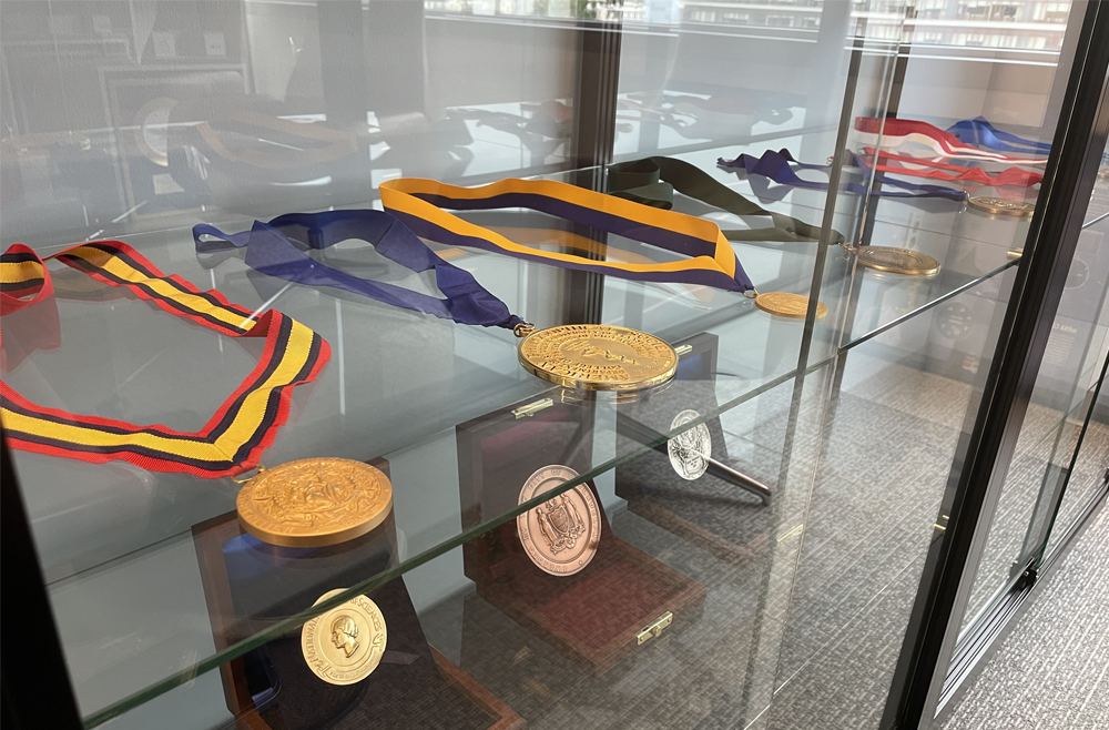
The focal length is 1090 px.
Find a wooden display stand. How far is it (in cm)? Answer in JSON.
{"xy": [541, 596], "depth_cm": 63.3}
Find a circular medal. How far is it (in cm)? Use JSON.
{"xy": [598, 357], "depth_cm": 48.0}
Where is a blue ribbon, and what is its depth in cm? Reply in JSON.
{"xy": [384, 239], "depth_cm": 61.1}
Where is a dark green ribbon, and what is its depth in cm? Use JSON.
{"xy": [708, 192], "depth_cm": 74.1}
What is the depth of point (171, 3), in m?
0.538
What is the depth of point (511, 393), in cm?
46.3
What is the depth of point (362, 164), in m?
0.649
